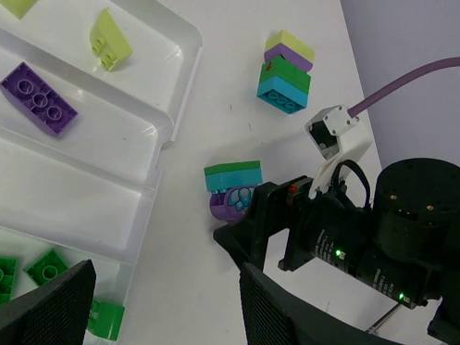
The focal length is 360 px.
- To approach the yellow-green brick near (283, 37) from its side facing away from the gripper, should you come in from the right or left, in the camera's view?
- right
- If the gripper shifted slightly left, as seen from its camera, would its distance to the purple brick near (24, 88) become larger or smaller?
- smaller
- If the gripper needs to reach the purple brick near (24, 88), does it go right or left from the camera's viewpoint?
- left
